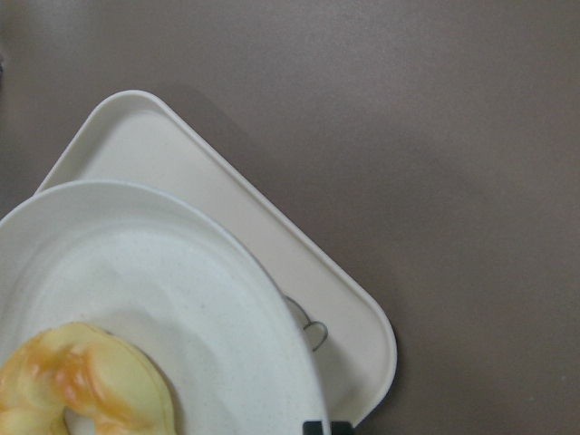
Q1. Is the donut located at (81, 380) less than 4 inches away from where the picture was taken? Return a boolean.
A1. false

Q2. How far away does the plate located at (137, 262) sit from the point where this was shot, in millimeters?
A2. about 200 millimeters

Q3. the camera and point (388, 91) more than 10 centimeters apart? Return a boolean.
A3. true

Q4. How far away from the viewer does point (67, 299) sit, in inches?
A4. about 8.5 inches

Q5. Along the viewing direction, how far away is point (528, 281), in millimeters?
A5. about 189 millimeters

